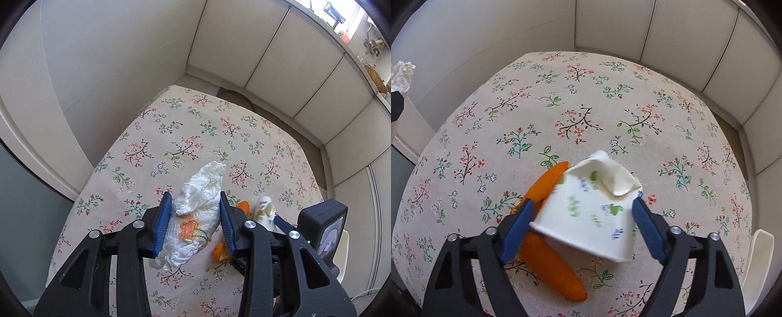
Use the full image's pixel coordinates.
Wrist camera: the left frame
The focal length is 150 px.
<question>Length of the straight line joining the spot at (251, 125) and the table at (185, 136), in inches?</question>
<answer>About 7.1 inches.</answer>
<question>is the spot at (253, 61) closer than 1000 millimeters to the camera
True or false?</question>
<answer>True.</answer>
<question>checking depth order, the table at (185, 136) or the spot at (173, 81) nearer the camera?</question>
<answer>The table at (185, 136).</answer>
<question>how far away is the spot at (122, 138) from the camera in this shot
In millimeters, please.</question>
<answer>About 269 millimeters.</answer>
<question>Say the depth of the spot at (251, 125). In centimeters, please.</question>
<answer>About 36.5 centimeters.</answer>
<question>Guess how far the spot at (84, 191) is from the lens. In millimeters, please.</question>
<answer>About 198 millimeters.</answer>
